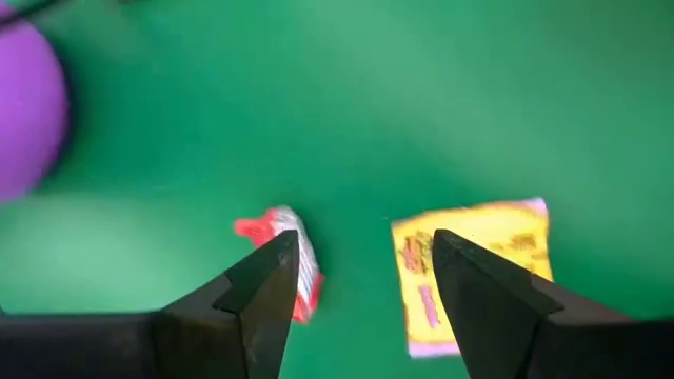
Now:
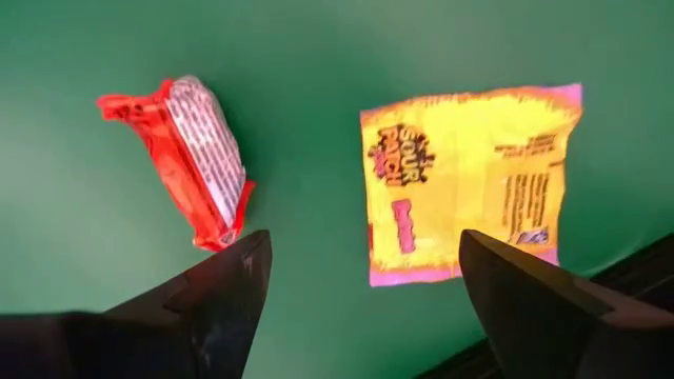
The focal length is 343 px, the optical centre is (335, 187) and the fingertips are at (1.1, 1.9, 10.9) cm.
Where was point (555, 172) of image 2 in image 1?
[538, 262]
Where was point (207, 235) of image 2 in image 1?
[293, 310]
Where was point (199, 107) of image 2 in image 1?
[289, 225]
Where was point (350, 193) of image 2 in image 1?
[388, 281]
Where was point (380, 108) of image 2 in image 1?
[404, 219]
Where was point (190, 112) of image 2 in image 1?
[283, 227]
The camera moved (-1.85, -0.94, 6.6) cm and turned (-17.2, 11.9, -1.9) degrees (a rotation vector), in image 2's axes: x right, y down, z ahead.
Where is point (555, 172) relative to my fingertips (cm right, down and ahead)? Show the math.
Same point in image 1: (538, 262)
Lens distortion: small
With the camera's turn undone = (538, 262) rotated by (17.2, -11.9, 1.9) degrees = (447, 160)
Disparity in x = 447 - 555 = -108 px
Pixels from centre = 447 - 335 = 112 px
Depth = (focal length * move right - pixels from centre * move ahead) / disparity = (343 * (-1.85) - 112 * 6.6) / (-108) = (-634.55 - 739.2) / (-108) = -1373.75 / (-108) = 12.7 cm
Right of the camera = (x - centre x) * depth / focal length = (555 - 335) * 12.7 / 343 = 8.1 cm
Down from the camera = (y - centre y) * depth / focal length = (172 - 187) * 12.7 / 343 = -0.6 cm
Offset = (right, down, depth) - fingertips = (8.1, -0.6, 12.7) - (1.1, 1.9, 10.9) = (7.0, -2.5, 1.8) cm
Between the fingers? no
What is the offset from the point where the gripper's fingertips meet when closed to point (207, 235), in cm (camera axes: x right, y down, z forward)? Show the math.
Same point in image 1: (293, 310)
Lens distortion: small
With the camera's turn undone = (293, 310) rotated by (17.2, -11.9, 1.9) degrees = (220, 202)
Disparity in y = 202 - 235 = -33 px
Pixels from centre = 202 - 187 = 15 px
Depth = (focal length * move down - pixels from centre * move ahead) / disparity = (343 * (-0.94) - 15 * 6.6) / (-33) = (-322.42 - 99) / (-33) = -421.42 / (-33) = 12.8 cm
Right of the camera = (x - centre x) * depth / focal length = (207 - 335) * 12.8 / 343 = -4.8 cm
Down from the camera = (y - centre y) * depth / focal length = (235 - 187) * 12.8 / 343 = 1.8 cm
Offset = (right, down, depth) - fingertips = (-4.8, 1.8, 12.8) - (1.1, 1.9, 10.9) = (-5.9, -0.1, 1.9) cm
Between the fingers? no
